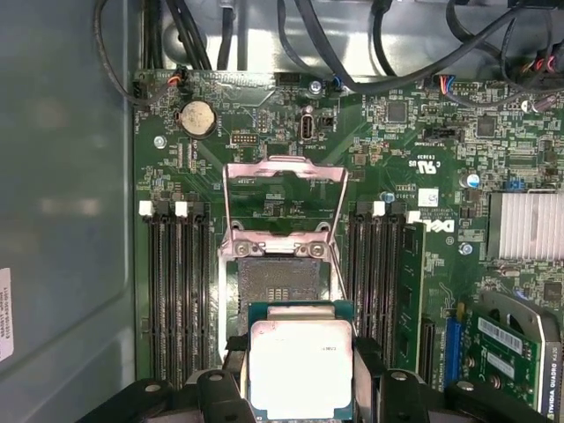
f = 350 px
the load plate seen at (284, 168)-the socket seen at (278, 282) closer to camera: The load plate
